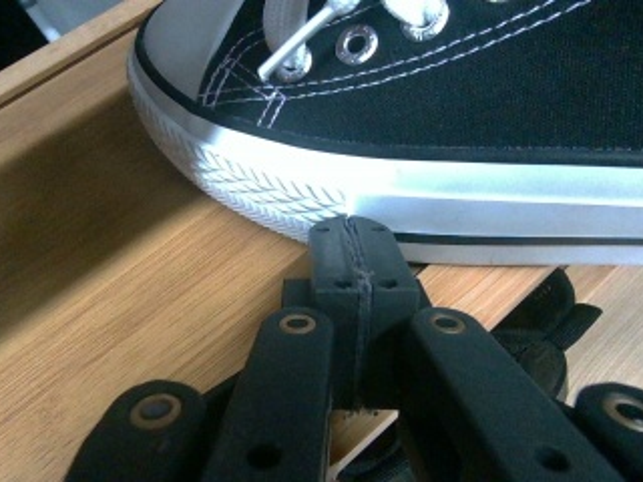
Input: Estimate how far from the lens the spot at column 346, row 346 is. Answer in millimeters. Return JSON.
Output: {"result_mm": 78}
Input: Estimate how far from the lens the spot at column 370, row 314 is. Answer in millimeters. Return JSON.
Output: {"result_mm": 76}
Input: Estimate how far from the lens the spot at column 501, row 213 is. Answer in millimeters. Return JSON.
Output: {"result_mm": 89}
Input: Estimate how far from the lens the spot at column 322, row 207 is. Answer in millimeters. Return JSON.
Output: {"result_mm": 98}
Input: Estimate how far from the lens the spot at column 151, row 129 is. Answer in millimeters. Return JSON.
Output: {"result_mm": 126}
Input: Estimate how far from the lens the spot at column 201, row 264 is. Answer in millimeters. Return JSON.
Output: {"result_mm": 128}
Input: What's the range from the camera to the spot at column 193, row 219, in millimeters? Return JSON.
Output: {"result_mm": 138}
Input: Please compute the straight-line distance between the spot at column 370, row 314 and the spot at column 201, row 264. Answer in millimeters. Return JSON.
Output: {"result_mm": 69}
